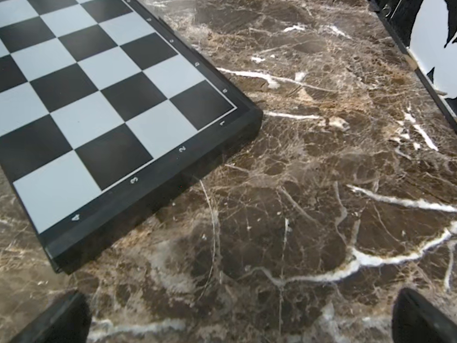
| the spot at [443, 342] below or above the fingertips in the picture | below |
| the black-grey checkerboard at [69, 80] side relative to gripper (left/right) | left |
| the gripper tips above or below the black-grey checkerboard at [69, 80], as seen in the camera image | below |
